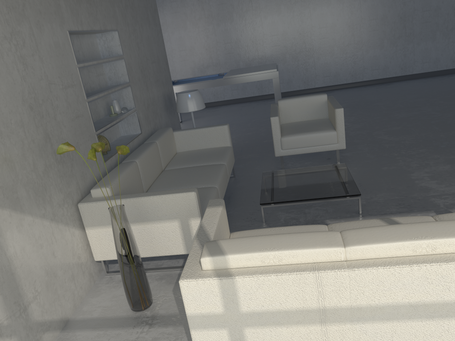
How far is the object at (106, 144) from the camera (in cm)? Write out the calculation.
Opposite edges: (100, 134), (106, 154)
Actual size ≈ 17.5 cm
Size in the image = √((106 - 100)² + (154 - 134)²) = 21 px
Focal length ≈ 390 px
Depth = focal length · actual size / size in the image = 390 · 17.5 / 21 = 325.0 cm
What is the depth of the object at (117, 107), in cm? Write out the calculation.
Opposite edges: (115, 99), (118, 114)
Actual size ≈ 13.7 cm
Size in the image = √((118 - 115)² + (114 - 99)²) = 15 px
Depth = focal length · actual size / size in the image = 390 · 13.7 / 15 = 356.2 cm
